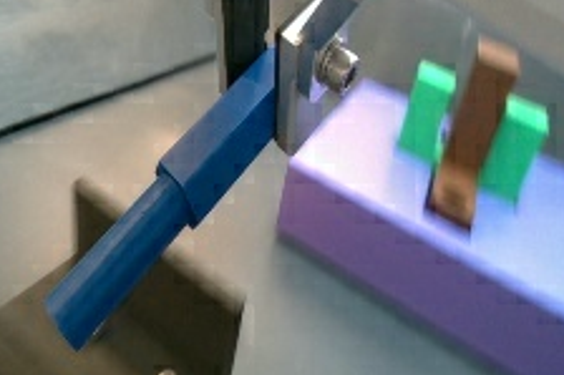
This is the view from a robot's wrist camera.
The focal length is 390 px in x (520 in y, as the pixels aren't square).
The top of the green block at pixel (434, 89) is 108 mm above the table.
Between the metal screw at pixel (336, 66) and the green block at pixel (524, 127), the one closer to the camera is the metal screw.
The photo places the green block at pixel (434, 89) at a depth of 327 mm.
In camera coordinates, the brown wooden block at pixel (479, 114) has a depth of 305 mm.
